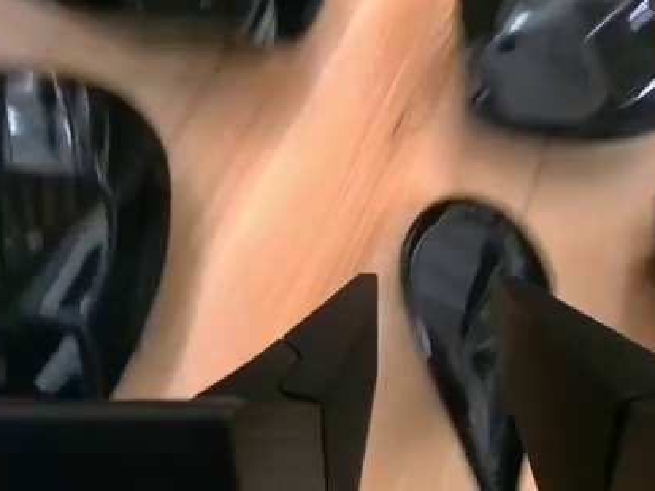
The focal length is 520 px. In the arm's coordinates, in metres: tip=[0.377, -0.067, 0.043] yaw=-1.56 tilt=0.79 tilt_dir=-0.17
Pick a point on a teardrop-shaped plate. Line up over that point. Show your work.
Teardrop-shaped plate: at (462, 263)
Going straight down, the gripper lands at: (396, 344)
Offset right in the picture ≈ 0.017 m
Offset up in the picture ≈ 0.021 m
Picture right, in the arm's axes = (cos(yaw), sin(yaw)) = (cos(-1.56), sin(-1.56)) = (0.011, -1.000)
Picture up, in the arm's axes = (-sin(yaw), cos(yaw)) = (1.000, 0.011)
Move = offset right * picture right + offset up * picture up = 0.017 * (0.011, -1.000) + 0.021 * (1.000, 0.011) = (0.021, -0.017) m
Target = tip + move = (0.377, -0.067) + (0.021, -0.017) = (0.398, -0.084) m
Length of the move = sqrt(0.021^2 + (-0.017)^2) = 0.027 m
Already lined up (within 0.02 m)? 0.027 >= 0.02, so no
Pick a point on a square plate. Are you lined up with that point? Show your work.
Square plate: at (8, 222)
Going straight down, the gripper lands at: (396, 344)
Offset right in the picture ≈ -0.102 m
Offset up in the picture ≈ 0.021 m
Picture right, in the arm's axes = (cos(yaw), sin(yaw)) = (cos(-1.56), sin(-1.56)) = (0.011, -1.000)
Picture up, in the arm's axes = (-sin(yaw), cos(yaw)) = (1.000, 0.011)
Move = offset right * picture right + offset up * picture up = -0.102 * (0.011, -1.000) + 0.021 * (1.000, 0.011) = (0.020, 0.102) m
Target = tip + move = (0.377, -0.067) + (0.020, 0.102) = (0.397, 0.035) m
Length of the move = sqrt(0.020^2 + 0.102^2) = 0.104 m
Lined up (within 0.02 m)? 0.104 >= 0.02, so no
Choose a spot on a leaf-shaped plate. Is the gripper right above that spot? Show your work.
Leaf-shaped plate: at (571, 49)
Going straight down, the gripper lands at: (396, 344)
Offset right in the picture ≈ 0.060 m
Offset up in the picture ≈ 0.101 m
Picture right, in the arm's axes = (cos(yaw), sin(yaw)) = (cos(-1.56), sin(-1.56)) = (0.011, -1.000)
Picture up, in the arm's axes = (-sin(yaw), cos(yaw)) = (1.000, 0.011)
Move = offset right * picture right + offset up * picture up = 0.060 * (0.011, -1.000) + 0.101 * (1.000, 0.011) = (0.102, -0.059) m
Target = tip + move = (0.377, -0.067) + (0.102, -0.059) = (0.479, -0.126) m
Length of the move = sqrt(0.102^2 + (-0.059)^2) = 0.118 m
Lined up (within 0.02 m)? 0.118 >= 0.02, so no
